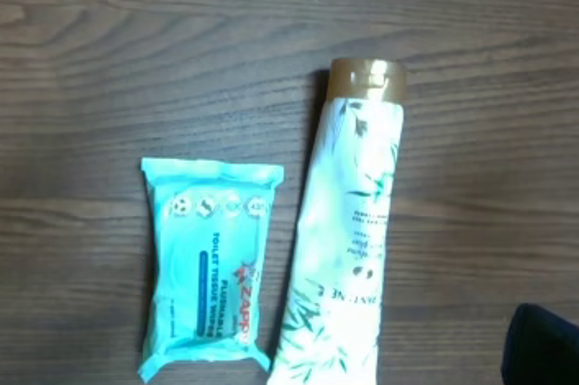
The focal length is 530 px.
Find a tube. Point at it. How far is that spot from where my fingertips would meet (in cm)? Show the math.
Where the fingertips would meet: pixel (211, 334), depth ~ 9.5 cm
Tube: pixel (332, 321), depth ~ 31.6 cm
Ahead = object depth - fingertip depth = 31.6 - 9.5 = 22.1 cm
Right of the fingertips ~ 7.0 cm
Down from the fingertips ~ 7.1 cm
Straight-line distance = sqrt(ahead**2 + right**2 + down**2) = sqrt(22.1**2 + 7.0**2 + 7.1**2) = 24.2 cm
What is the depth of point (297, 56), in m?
0.361
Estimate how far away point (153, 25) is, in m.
0.349
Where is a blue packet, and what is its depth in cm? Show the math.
Position in the image: (210, 195)
Edge pixels: (210, 360), (212, 161)
Apparent size = sqrt((212 - 210)**2 + (360 - 161)**2) = 199 px
True size ~ 11.7 cm
Distance from the camera = focal length * true size / apparent size = 530 * 11.7 / 199 = 31.2 cm
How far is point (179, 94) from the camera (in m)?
0.347
